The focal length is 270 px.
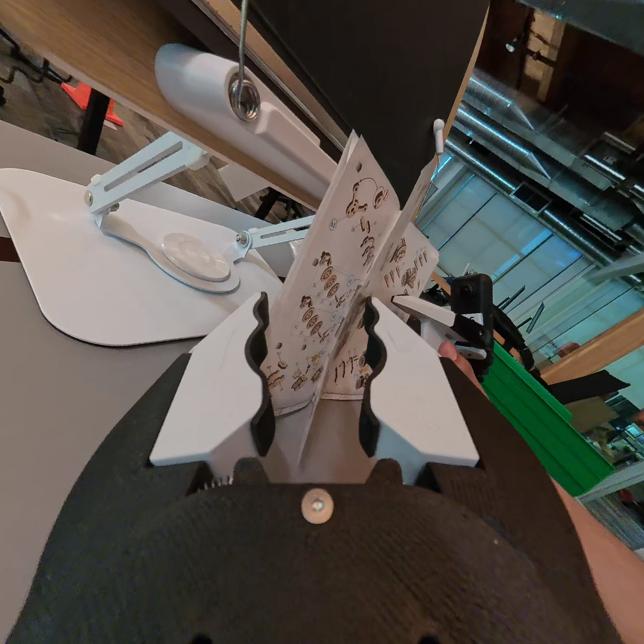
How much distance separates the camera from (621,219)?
12.515 ft

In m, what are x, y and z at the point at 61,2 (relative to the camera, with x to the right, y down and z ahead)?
(-0.060, -0.073, 0.062)

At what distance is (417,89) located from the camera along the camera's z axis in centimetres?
18.4

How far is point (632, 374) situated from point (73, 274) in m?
7.611

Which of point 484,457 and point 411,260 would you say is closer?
point 484,457

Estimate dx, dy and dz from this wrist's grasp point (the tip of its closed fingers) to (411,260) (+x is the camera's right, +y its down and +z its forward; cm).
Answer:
(8.1, -4.2, 9.3)

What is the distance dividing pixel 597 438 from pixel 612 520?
107.6 cm

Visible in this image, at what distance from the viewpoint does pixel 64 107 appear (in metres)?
1.844

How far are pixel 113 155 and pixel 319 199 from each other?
2.377 m

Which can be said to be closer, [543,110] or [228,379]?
[228,379]

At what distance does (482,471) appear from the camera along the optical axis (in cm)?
6.0

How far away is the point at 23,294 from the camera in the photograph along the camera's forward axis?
0.140 metres

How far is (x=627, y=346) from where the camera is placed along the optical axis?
6.796 ft

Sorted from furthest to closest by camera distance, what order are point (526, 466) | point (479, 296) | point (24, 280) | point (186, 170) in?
1. point (186, 170)
2. point (479, 296)
3. point (24, 280)
4. point (526, 466)

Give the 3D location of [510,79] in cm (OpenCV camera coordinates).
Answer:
(286.8, -367.8, 410.7)

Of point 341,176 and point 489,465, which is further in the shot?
point 341,176

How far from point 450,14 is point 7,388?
1.082 ft

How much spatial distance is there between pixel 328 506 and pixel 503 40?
18.107 ft

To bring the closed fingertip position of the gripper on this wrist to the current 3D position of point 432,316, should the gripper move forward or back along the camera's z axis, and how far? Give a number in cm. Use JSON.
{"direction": "forward", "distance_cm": 8.6}

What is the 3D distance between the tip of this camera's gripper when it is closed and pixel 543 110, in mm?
5359

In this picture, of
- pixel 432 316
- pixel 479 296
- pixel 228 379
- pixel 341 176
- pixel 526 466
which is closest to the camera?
pixel 526 466

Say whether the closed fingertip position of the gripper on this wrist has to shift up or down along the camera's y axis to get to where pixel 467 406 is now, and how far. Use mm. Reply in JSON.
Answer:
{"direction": "down", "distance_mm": 37}

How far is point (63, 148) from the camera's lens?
0.818ft

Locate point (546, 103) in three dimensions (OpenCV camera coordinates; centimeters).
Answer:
(304.6, -296.4, 366.4)

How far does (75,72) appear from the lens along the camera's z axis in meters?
0.071

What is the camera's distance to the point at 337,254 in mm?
139

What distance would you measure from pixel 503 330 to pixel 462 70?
1.558 meters
